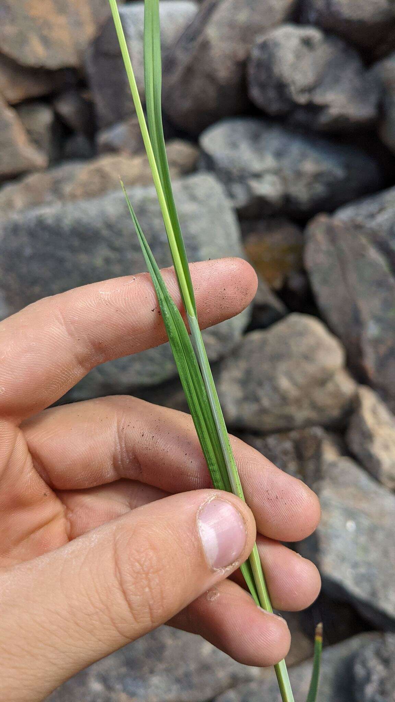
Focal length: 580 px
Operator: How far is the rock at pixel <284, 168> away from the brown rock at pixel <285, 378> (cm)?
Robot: 20.4 cm
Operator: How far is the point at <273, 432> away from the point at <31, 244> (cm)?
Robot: 24.5 cm
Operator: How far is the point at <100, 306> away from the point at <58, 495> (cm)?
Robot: 10.1 cm
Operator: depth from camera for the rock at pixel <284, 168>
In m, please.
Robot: 0.533 m
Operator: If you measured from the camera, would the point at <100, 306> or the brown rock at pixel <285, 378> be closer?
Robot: The point at <100, 306>
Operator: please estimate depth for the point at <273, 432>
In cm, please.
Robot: 47.6 cm
